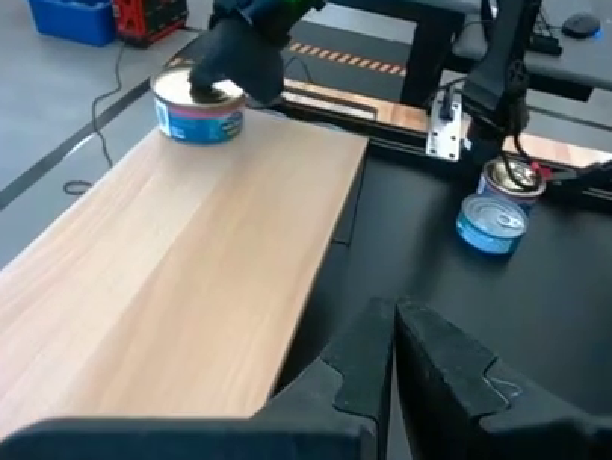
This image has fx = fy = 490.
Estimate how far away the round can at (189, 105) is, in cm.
42.9
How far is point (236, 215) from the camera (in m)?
0.39
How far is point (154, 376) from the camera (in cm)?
28.4
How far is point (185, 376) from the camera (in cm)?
28.7
